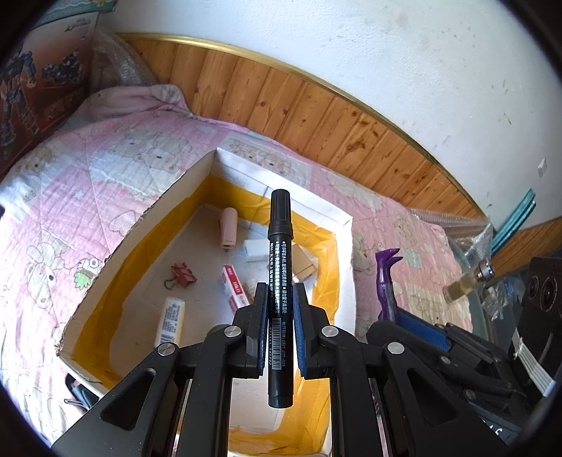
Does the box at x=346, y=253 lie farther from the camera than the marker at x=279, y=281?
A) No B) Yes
B
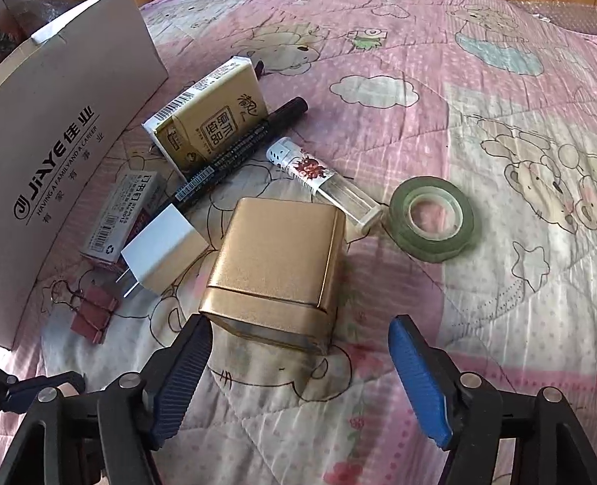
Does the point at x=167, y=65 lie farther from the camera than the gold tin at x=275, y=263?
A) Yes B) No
A
